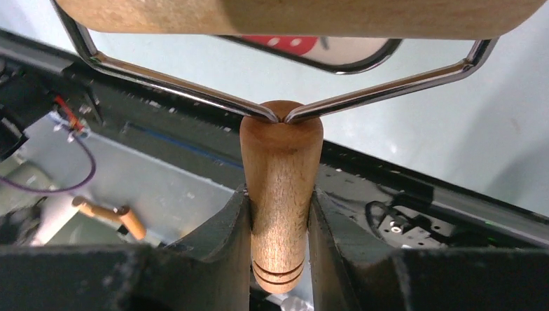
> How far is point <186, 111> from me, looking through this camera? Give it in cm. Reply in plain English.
Roughly 36.5 centimetres from the viewpoint.
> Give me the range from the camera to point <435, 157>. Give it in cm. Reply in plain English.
Close to 26.6 centimetres.
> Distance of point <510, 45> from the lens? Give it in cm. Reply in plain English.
Maybe 18.2 centimetres.
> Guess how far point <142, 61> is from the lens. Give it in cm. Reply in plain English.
Estimated at 33.3 centimetres.
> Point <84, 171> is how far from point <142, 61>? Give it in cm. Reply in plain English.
Approximately 43.6 centimetres.
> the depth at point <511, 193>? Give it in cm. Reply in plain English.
I'd say 25.8 centimetres.
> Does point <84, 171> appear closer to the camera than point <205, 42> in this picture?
No
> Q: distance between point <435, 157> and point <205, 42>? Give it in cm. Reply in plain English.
Best guess: 23.4 centimetres.
